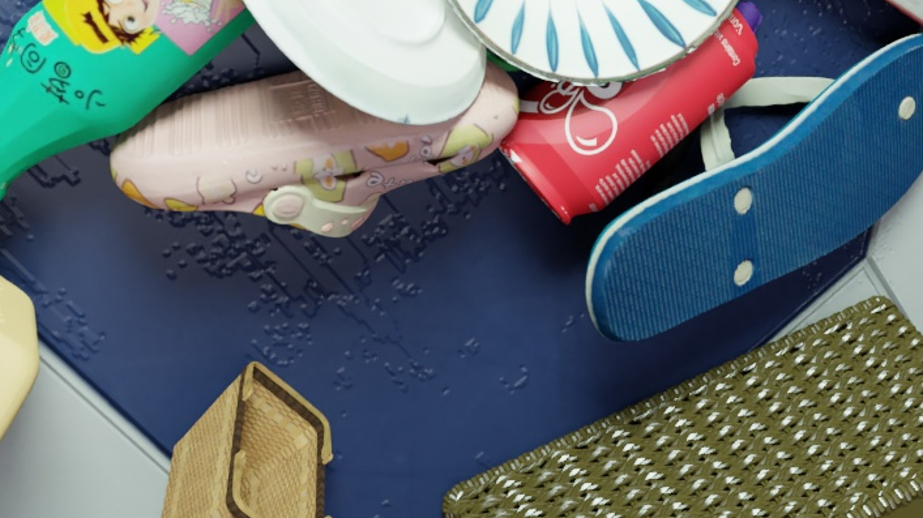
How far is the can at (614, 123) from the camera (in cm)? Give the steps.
Edges: (533, 190), (750, 3)
True size ≈ 15.7 cm
Size in pixels = √((750 − 533)² + (190 − 3)²) = 286 px
Focal length ≈ 1200 px
Distance from the camera = focal length × true size / size in pixels = 1200 × 15.7 / 286 = 65.9 cm
